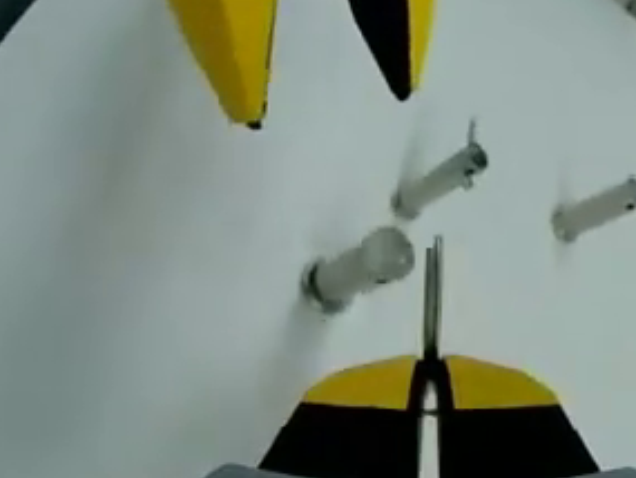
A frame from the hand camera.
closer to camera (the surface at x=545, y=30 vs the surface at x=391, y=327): the surface at x=391, y=327
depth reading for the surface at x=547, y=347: 0.257 m
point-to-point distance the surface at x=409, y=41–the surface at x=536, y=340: 0.204 m
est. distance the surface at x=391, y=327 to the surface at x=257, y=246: 0.074 m
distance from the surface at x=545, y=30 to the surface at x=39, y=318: 0.432 m
